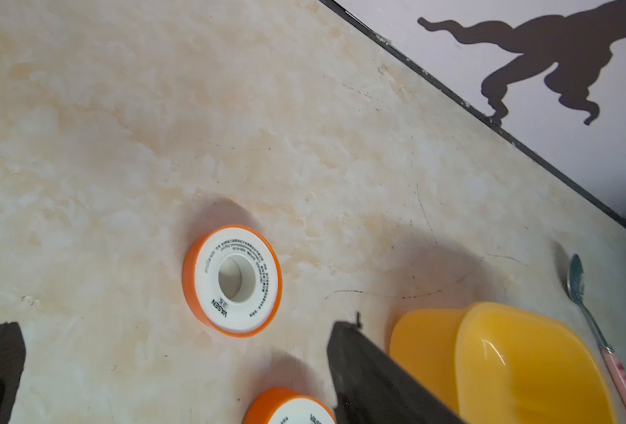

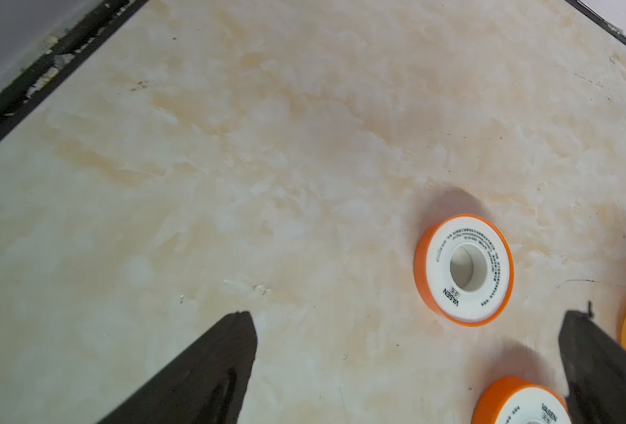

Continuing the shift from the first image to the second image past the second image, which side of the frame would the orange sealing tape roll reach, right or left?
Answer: Right.
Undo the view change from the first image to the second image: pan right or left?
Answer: Right.
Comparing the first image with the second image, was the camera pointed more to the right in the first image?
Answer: Yes.
